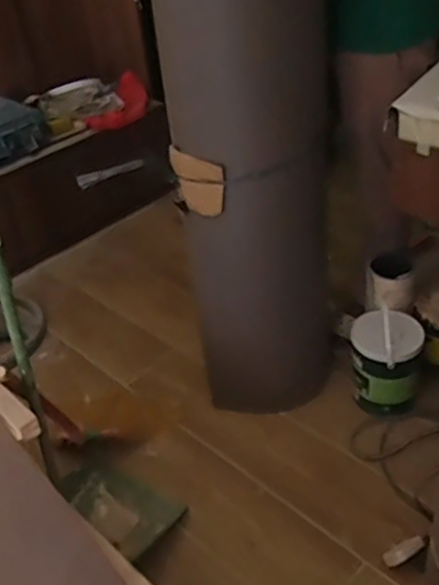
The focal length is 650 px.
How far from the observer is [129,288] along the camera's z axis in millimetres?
2159

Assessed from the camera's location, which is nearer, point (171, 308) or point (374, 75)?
point (374, 75)

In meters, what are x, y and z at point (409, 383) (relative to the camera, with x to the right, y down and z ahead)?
(0.456, 0.217, 1.585)

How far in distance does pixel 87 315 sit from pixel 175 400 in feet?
1.744

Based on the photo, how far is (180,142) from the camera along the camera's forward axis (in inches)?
53.36

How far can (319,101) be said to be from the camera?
56.35 inches

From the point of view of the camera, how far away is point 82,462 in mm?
1558

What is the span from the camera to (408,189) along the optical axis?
133.9cm

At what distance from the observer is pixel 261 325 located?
162.4cm

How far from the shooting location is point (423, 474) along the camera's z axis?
1480 millimetres

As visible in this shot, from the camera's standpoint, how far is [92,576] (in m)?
0.906

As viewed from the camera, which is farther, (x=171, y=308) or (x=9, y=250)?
(x=9, y=250)

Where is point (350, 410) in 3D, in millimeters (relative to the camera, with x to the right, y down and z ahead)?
(333, 299, 1674)

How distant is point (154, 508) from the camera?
1.496 m

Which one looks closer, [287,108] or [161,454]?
[287,108]

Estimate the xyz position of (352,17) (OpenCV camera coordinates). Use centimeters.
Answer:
(27.7, -57.1, 132.9)

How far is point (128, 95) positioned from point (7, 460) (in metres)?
1.763

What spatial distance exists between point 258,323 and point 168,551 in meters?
0.562

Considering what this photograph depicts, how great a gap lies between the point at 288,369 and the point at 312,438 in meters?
0.178

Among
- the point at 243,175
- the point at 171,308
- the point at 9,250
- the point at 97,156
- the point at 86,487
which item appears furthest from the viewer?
the point at 97,156

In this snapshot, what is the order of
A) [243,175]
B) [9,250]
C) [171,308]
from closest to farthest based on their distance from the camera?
[243,175], [171,308], [9,250]

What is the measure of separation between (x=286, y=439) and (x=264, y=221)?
0.543 metres

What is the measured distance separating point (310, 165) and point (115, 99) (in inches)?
45.61
